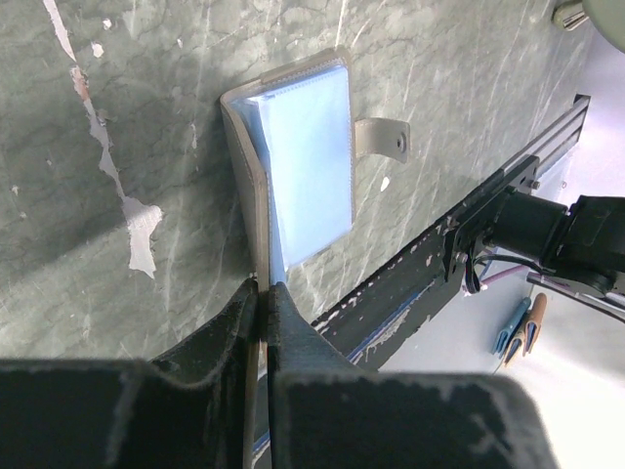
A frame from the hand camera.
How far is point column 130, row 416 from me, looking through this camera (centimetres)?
It's 3.2 centimetres away.
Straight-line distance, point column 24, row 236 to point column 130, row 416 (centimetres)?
I get 13.4 centimetres.
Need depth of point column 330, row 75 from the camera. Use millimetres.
It's roughly 201 millimetres from the lens.
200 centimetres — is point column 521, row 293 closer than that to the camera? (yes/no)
Yes.
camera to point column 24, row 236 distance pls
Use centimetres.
13.5 centimetres from the camera.
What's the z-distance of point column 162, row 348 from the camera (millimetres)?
Its depth is about 199 millimetres.
